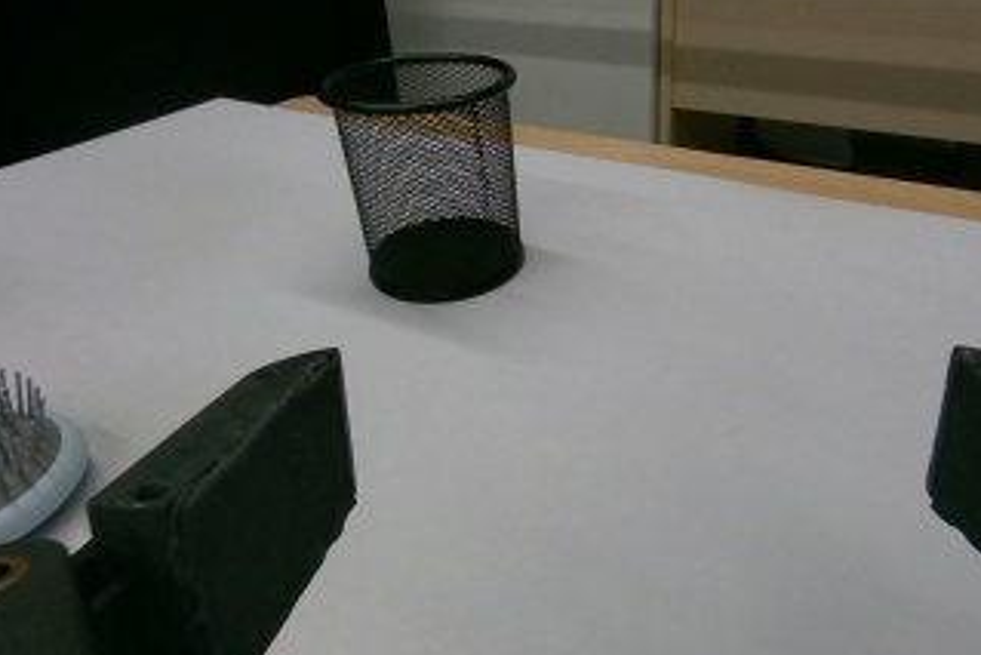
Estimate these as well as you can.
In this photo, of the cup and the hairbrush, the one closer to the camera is the hairbrush.
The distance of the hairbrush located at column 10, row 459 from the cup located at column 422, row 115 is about 7.4 in.
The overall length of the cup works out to 4.8 in.
